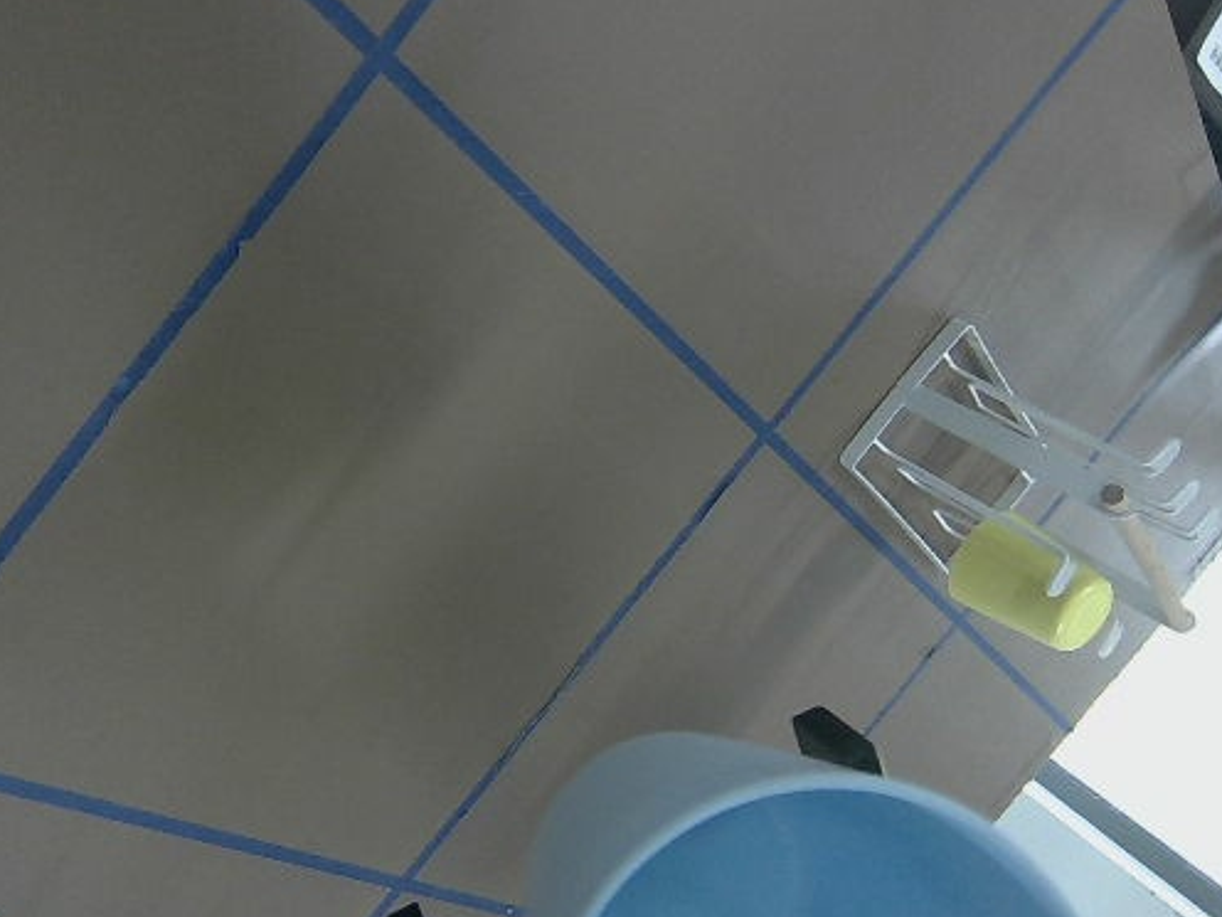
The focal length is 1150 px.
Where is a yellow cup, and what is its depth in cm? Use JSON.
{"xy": [1003, 573], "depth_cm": 77.5}
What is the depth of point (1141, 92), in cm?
80.5
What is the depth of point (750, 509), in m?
0.79
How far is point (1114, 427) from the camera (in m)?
1.01
